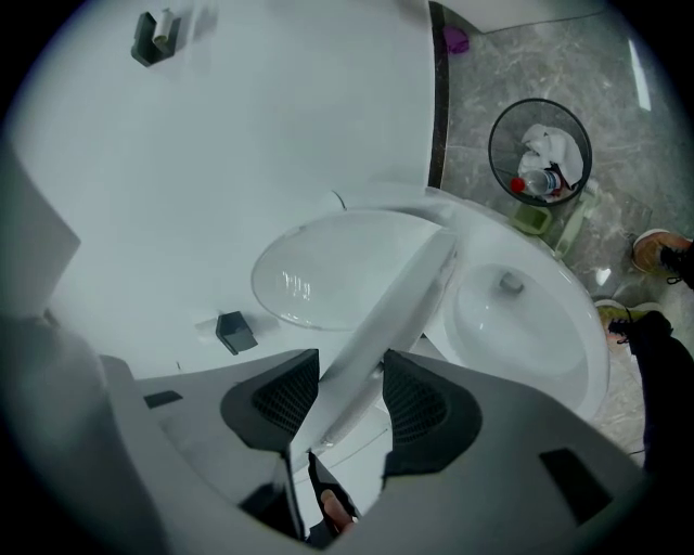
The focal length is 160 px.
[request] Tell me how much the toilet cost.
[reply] I can't tell the toilet's price from a photo.
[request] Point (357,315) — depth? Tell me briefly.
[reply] 0.452 m.
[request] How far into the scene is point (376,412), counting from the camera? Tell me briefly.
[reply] 1.166 m.
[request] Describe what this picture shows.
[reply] A wrist or hand-held gripper camera looks down into a bathroom with a white toilet, a waste bin holding a bottle and crumpled white material, and a person's shoes on a grey tiled floor.
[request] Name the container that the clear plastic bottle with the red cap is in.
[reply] a round waste bin
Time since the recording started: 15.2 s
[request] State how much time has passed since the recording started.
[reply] 15.2 s have passed since the recording started.
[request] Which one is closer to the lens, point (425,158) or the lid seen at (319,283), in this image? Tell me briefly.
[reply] The lid seen at (319,283) is nearer the lens.
